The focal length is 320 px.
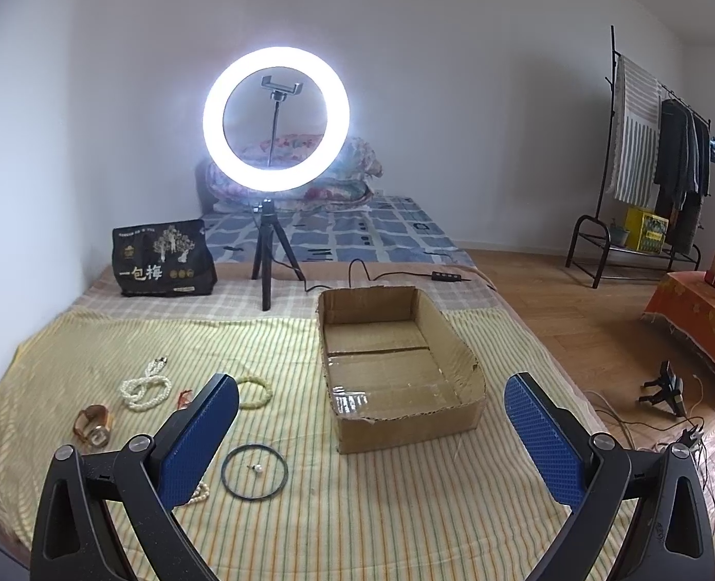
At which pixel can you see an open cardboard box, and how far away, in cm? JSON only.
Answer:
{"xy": [402, 368], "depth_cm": 42.8}

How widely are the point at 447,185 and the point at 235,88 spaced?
1546mm

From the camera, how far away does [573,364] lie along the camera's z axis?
0.916m

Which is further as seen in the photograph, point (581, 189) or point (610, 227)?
point (581, 189)

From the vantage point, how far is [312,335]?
496mm

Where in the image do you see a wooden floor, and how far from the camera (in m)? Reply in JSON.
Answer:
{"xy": [610, 332], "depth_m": 1.082}

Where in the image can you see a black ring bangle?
(255,471)

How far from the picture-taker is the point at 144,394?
345 millimetres

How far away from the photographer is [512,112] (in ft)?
5.011

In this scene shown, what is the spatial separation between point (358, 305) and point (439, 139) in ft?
4.906

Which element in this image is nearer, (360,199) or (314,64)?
(314,64)

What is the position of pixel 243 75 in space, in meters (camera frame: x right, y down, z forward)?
(-0.196, -0.358, 0.419)

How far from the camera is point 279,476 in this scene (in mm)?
275

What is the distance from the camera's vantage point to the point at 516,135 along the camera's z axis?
1600 mm

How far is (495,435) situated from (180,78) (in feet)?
4.489

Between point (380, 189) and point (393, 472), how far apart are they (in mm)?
1664

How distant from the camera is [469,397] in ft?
1.155

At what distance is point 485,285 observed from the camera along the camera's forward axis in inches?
26.46

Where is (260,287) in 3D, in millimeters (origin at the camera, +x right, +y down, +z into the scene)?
(-204, -6, 648)

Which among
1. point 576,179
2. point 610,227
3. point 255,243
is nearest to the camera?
point 255,243
